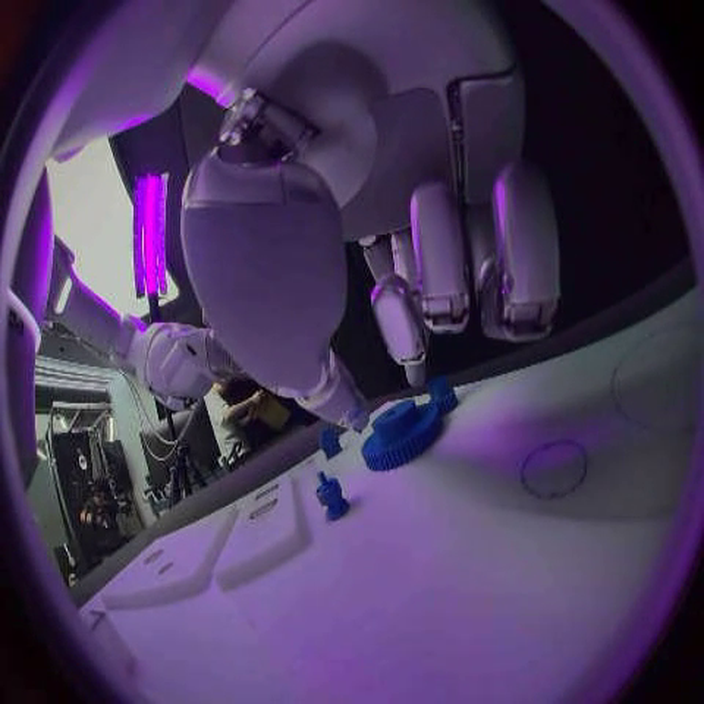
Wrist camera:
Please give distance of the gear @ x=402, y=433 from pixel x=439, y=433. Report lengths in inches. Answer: 1.0in
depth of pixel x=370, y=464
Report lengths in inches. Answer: 4.9in
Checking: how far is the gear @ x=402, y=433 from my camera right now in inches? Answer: 4.8in
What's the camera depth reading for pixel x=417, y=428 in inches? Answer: 4.6in
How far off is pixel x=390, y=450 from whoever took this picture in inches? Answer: 4.5in
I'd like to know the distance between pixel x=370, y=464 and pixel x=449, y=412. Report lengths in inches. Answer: 2.6in
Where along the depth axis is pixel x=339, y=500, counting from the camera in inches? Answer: 3.9in
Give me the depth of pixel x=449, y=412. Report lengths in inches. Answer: 5.4in
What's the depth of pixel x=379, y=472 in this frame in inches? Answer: 4.7in
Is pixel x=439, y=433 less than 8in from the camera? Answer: yes
